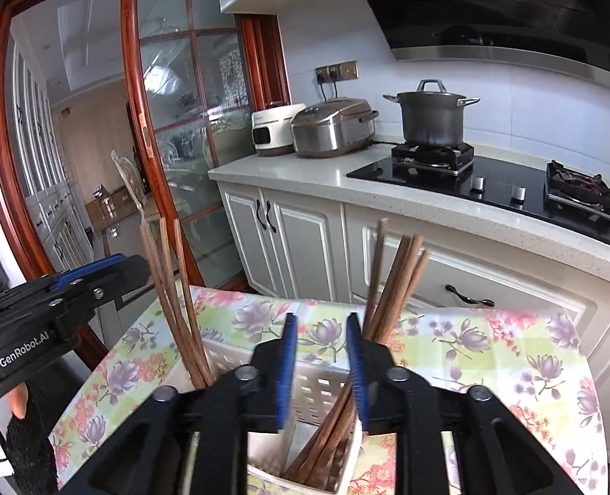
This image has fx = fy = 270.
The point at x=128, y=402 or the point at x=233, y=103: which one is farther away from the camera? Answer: The point at x=233, y=103 is deeper.
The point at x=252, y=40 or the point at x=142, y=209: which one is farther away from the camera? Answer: The point at x=142, y=209 is deeper.
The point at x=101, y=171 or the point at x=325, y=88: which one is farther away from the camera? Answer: The point at x=101, y=171 is deeper.
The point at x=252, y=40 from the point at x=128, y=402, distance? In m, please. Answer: The distance is about 1.68m.
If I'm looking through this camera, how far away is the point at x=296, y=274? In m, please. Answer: Maybe 1.08m.
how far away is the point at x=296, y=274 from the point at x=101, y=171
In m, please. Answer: Around 5.37m.
